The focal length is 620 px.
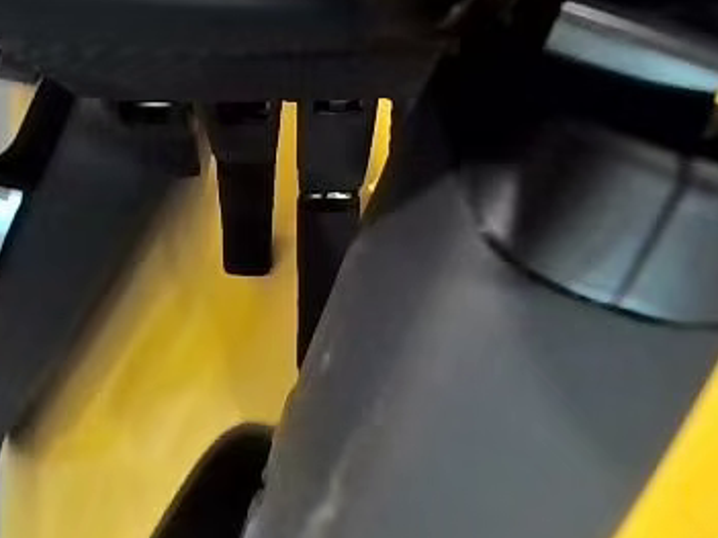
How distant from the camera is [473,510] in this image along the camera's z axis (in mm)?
68

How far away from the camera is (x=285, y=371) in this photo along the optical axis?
14.8 centimetres

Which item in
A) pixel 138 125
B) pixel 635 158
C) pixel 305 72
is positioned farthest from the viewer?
pixel 138 125

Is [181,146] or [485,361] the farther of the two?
[181,146]

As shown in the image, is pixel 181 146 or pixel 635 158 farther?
pixel 181 146

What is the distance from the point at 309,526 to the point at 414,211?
0.039 metres

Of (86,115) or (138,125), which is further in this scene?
(86,115)

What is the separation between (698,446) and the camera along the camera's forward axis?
131 mm

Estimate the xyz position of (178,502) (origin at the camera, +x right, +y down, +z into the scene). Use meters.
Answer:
(-0.035, 0.045, 0.120)

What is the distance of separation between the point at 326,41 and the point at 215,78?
0.021 metres

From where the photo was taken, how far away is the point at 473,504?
0.222 ft

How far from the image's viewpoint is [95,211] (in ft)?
0.589

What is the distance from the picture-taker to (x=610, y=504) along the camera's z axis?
65 mm

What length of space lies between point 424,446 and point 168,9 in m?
0.051

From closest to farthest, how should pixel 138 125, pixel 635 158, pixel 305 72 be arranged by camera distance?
pixel 635 158, pixel 305 72, pixel 138 125

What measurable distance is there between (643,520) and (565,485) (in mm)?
73

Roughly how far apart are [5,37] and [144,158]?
114mm

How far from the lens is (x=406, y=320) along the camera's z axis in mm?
64

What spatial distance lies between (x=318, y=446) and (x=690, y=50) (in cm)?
5.4

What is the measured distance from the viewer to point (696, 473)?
129 millimetres

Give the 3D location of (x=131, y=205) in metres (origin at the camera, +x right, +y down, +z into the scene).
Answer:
(-0.069, -0.019, 0.181)

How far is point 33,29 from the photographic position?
59 mm

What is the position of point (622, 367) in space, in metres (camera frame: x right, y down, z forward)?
(0.024, 0.009, 0.060)
